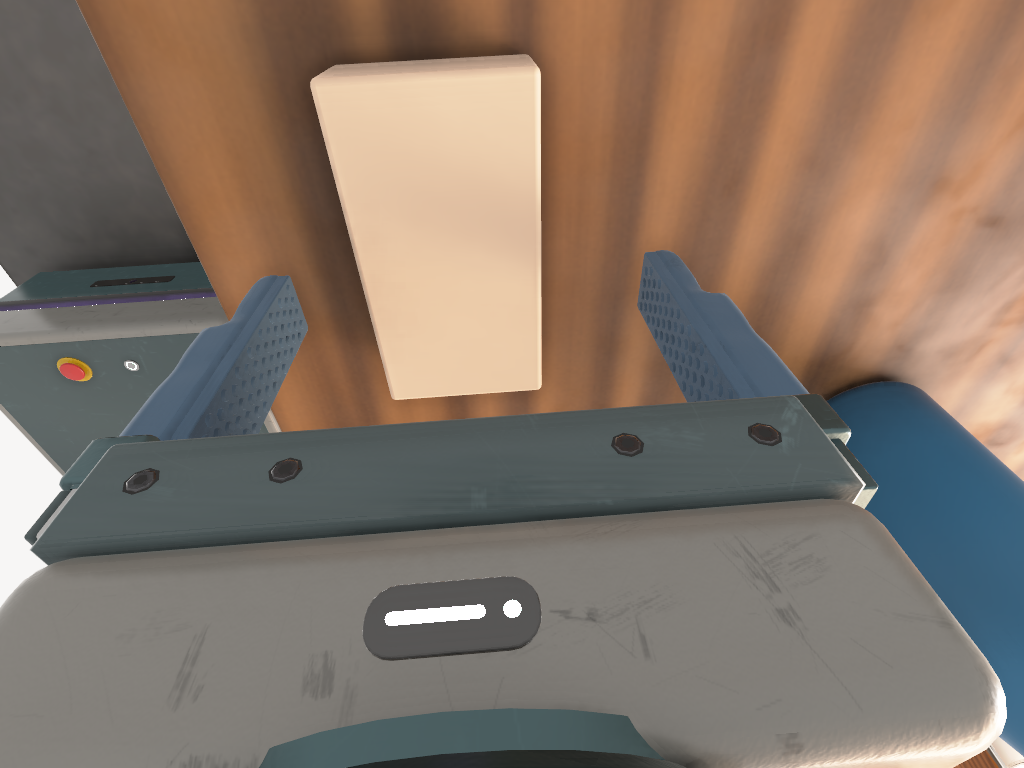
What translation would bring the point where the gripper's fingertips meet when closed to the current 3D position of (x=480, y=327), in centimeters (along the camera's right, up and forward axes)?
(0.2, -1.0, 1.5)

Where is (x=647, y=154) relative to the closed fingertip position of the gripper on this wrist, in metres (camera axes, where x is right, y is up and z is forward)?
(0.060, 0.048, 0.008)

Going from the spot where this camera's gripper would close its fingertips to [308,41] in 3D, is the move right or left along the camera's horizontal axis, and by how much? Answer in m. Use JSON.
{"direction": "left", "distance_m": 0.046}

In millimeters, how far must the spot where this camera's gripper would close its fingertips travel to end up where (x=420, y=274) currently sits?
18

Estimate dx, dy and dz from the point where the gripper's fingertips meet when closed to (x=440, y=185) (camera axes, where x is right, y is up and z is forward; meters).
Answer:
(-0.008, 0.028, -0.017)

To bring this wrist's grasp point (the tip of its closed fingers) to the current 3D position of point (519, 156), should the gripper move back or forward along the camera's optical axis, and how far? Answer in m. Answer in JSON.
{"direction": "back", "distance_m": 0.021}

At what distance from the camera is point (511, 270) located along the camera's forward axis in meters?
0.162

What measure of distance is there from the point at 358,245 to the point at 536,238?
0.056 m

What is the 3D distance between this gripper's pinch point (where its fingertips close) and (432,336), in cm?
2.6

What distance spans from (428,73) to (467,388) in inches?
4.14

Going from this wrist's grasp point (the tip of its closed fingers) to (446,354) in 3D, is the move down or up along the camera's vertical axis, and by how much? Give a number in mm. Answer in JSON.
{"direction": "down", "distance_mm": 19}

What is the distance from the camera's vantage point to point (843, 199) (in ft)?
0.600

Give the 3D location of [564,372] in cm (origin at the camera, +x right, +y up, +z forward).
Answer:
(2.4, 0.5, 22.7)

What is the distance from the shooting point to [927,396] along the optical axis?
0.234 meters

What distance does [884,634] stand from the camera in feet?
0.165

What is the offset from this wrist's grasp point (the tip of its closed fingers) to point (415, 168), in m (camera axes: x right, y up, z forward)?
(-0.014, 0.031, -0.020)

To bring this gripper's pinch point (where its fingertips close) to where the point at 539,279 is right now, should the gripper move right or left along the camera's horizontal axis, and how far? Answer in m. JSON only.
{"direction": "right", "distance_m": 0.022}

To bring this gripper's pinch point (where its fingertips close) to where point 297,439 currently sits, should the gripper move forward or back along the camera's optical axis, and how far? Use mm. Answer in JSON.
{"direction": "back", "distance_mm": 84}

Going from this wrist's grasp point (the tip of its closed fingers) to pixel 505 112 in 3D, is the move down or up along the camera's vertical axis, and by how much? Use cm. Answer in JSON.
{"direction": "up", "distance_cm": 4.3}

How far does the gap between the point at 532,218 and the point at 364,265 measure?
0.056 metres
